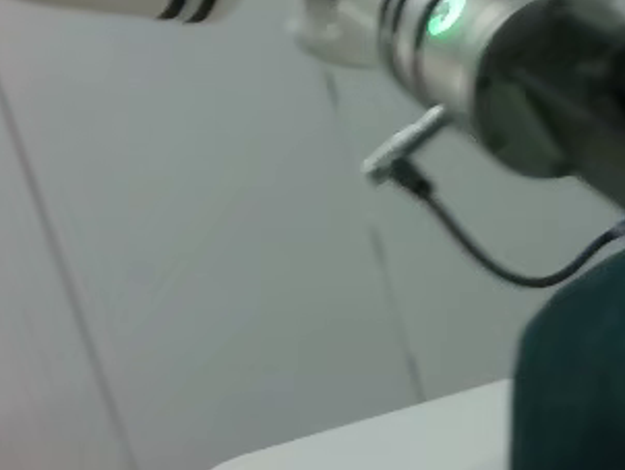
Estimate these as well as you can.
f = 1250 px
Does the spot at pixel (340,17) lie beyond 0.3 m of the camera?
yep
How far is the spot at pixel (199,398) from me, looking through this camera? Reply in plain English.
Roughly 1.59 m from the viewpoint.
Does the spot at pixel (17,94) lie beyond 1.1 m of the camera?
yep
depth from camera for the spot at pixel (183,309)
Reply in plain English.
Looks like 1.57 m.
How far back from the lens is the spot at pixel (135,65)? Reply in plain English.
That's 1.50 m.
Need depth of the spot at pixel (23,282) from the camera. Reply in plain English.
Around 1.57 m.
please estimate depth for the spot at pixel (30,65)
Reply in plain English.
About 1.51 m from the camera.
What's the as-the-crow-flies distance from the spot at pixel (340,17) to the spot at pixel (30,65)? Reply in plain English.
About 1.09 m apart.
